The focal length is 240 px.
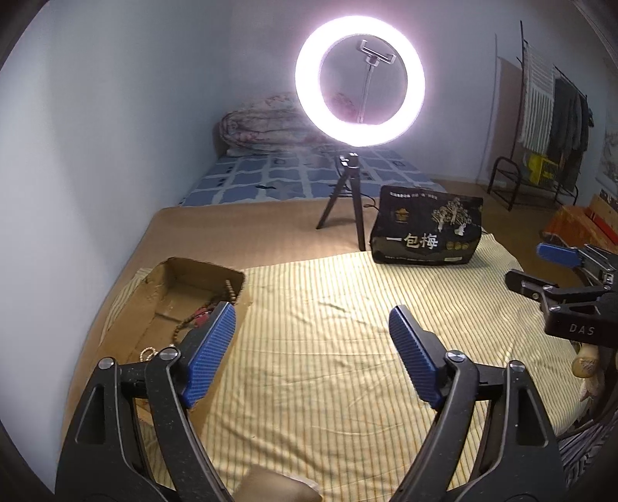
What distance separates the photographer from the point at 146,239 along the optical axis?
20.04 inches

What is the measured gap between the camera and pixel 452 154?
165.6 centimetres

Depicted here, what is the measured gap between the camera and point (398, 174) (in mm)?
933

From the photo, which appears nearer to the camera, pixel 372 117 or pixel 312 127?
pixel 372 117

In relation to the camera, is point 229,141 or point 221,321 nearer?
point 221,321

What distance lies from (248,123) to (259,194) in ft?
1.814

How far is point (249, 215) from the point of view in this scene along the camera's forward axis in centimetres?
60.9

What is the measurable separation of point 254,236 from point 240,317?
0.790 ft

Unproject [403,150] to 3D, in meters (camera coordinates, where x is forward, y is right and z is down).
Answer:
(1.621, 0.711, -0.717)

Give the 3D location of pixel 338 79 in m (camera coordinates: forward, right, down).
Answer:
(1.212, 0.175, -1.018)

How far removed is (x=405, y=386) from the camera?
256 millimetres

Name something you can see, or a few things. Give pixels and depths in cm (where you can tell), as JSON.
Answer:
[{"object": "brown bead string", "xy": [213, 302]}, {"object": "black printed bag", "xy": [426, 231], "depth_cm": 42.3}, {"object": "tripod", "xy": [357, 209], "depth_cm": 48.3}, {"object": "yellow striped cloth", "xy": [328, 328], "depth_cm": 33.8}, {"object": "open cardboard box", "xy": [174, 285], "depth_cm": 38.1}, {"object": "lit ring light", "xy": [359, 80]}]

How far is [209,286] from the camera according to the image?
1.240 feet

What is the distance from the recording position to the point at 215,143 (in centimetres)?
108.3

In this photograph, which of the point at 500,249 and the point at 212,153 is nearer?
the point at 500,249

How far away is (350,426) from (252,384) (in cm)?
13.6

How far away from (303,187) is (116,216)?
0.585 metres

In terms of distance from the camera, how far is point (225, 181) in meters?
0.865
